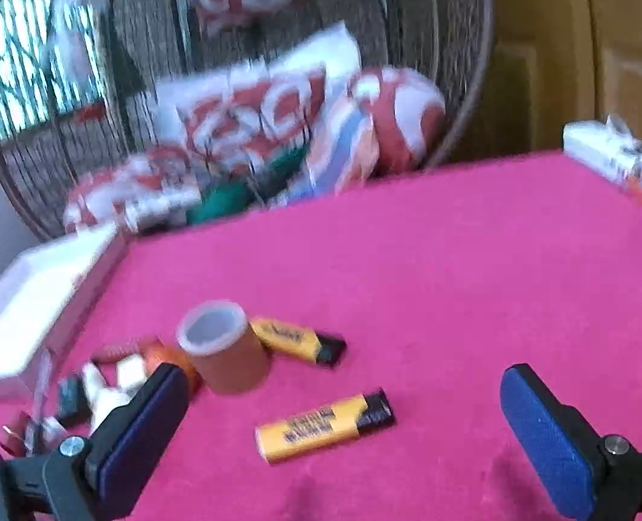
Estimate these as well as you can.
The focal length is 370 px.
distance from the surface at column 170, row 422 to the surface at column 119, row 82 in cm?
102.4 centimeters.
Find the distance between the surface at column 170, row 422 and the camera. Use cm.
9.4 centimeters.
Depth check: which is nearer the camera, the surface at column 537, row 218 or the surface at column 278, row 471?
The surface at column 278, row 471.
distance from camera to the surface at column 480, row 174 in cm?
43.3 centimeters.
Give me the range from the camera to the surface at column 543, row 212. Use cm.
32.9 centimeters.
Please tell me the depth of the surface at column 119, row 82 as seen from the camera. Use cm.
81.4 centimeters.
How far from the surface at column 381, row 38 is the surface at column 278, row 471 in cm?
91.1 centimeters.
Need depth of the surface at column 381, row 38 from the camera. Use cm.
78.6 centimeters.
